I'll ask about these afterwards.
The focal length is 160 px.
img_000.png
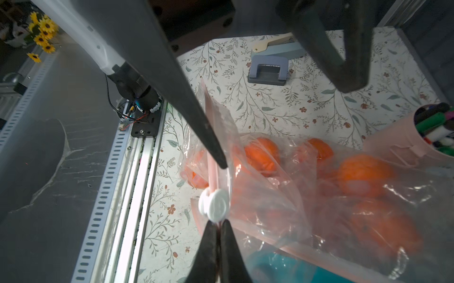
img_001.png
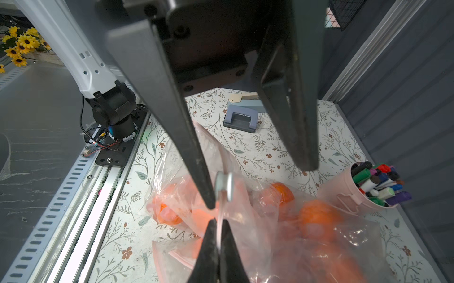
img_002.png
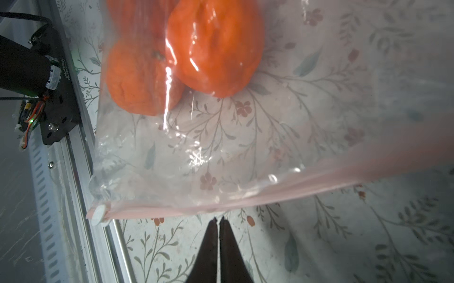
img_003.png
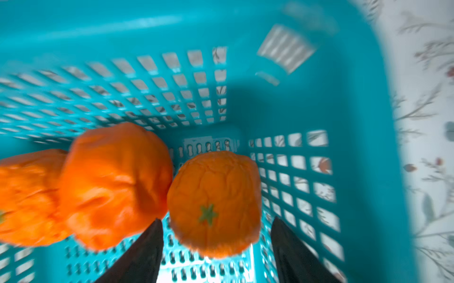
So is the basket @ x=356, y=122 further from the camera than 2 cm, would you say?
yes
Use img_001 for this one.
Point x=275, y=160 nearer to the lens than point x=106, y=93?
no
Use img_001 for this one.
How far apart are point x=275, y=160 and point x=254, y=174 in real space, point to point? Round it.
~8 cm
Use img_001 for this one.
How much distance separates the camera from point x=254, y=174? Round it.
~43 cm
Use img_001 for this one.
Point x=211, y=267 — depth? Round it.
~6 cm
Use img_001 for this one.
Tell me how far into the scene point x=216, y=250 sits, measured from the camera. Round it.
~7 cm
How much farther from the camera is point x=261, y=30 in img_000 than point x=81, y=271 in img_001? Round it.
29 cm
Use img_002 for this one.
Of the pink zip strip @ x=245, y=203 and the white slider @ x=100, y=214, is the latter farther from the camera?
yes
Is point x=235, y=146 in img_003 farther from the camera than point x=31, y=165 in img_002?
no
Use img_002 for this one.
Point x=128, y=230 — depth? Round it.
~17 cm
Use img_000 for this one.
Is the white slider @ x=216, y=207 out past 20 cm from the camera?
no
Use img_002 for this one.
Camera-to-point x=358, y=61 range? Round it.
~12 cm
